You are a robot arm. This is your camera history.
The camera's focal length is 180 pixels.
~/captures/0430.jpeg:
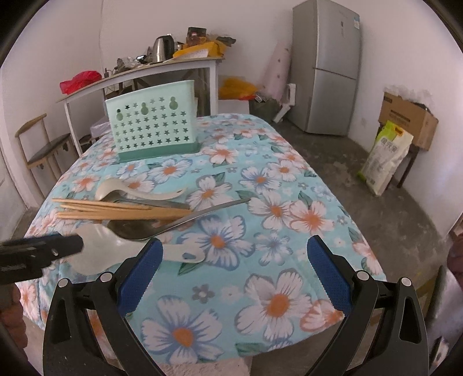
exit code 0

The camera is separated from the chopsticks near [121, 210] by 20 cm.
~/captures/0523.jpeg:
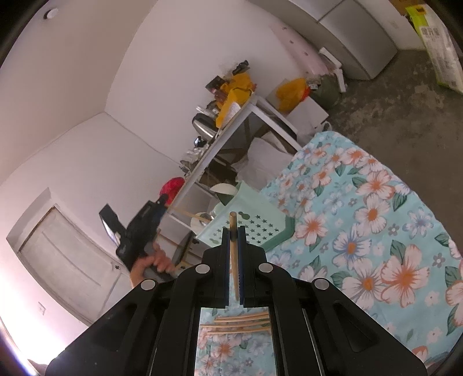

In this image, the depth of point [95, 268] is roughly 128 cm.
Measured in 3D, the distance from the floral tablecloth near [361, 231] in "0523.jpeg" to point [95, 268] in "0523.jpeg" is 209 cm.
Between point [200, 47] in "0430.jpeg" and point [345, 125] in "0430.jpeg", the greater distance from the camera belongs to point [345, 125] in "0430.jpeg".
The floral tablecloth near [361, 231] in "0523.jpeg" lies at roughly 20 cm from the camera.
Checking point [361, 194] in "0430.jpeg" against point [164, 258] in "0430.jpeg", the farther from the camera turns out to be point [361, 194] in "0430.jpeg".
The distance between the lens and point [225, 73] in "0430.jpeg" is 177 cm.
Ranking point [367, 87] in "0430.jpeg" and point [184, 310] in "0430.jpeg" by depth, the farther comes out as point [367, 87] in "0430.jpeg".
